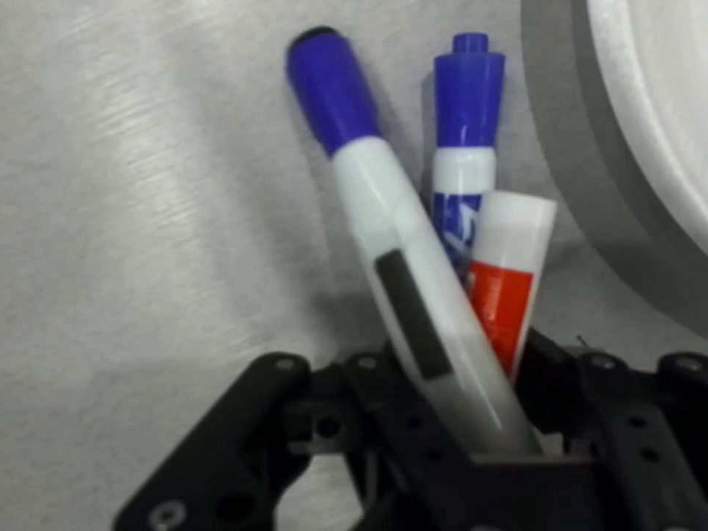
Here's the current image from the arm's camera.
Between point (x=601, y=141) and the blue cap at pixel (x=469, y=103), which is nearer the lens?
The blue cap at pixel (x=469, y=103)

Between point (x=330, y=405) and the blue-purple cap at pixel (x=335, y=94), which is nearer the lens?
Point (x=330, y=405)

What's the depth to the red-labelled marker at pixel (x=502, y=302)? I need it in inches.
5.1 inches

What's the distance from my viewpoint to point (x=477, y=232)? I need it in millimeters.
132 millimeters

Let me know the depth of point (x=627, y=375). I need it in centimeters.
11.7 centimeters

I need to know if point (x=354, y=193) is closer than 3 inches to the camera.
No

